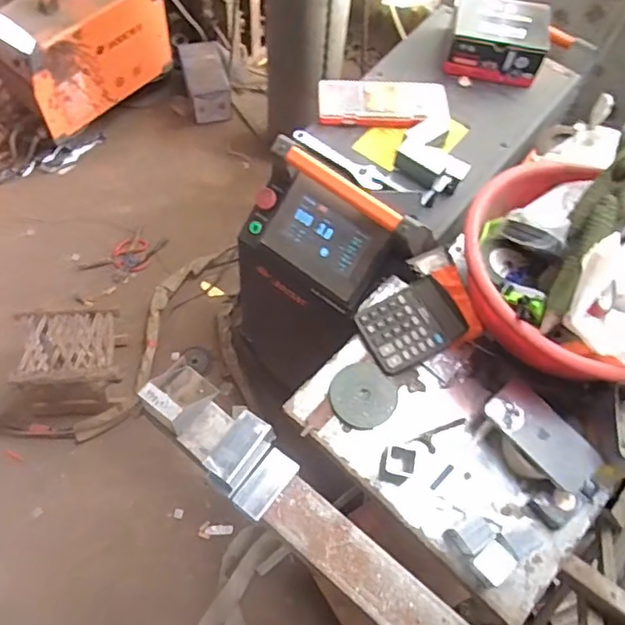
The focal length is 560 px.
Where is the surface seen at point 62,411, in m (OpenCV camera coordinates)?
(-0.665, 0.264, 1.456)

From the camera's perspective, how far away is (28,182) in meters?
1.921

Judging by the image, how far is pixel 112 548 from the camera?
136.5 centimetres

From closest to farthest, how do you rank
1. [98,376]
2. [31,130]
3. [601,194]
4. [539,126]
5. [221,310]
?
[601,194] < [539,126] < [98,376] < [221,310] < [31,130]

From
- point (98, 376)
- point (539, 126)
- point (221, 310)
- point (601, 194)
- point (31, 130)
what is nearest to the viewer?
point (601, 194)

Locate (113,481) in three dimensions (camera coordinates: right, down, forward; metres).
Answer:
(-0.515, 0.436, 1.411)

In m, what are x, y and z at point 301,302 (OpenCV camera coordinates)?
(-0.024, -0.019, 1.135)

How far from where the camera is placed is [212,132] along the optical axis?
2040mm

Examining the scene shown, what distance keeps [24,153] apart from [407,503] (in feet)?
5.774

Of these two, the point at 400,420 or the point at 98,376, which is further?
the point at 98,376

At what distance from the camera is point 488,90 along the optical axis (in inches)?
47.32

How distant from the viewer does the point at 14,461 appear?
1.422 metres

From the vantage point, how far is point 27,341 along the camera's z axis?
1.357 meters

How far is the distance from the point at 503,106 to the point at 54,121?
137.0 centimetres

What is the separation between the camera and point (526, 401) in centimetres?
83.6

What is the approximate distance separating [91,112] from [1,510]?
1292 mm

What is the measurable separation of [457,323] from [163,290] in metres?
1.021

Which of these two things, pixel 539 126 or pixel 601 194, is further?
pixel 539 126

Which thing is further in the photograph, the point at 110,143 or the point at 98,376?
the point at 110,143

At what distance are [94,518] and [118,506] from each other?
6.6 cm

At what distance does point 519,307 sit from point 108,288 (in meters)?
1.280

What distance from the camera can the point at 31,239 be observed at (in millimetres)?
1819

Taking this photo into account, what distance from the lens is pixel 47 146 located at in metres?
1.886
